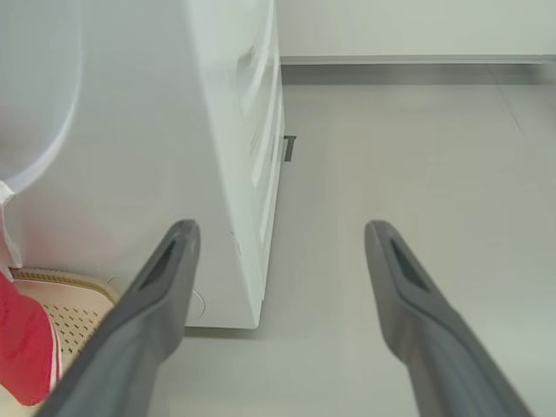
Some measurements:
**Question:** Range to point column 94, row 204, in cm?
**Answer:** 36.2cm.

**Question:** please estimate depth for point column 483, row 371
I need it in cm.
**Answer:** It's 7.2cm away.

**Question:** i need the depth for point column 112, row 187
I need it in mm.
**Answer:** It's 348mm away.

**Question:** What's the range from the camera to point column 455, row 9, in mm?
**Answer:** It's about 801mm away.

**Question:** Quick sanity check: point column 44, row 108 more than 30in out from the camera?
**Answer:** No.

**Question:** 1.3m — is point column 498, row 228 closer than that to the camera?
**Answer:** Yes.

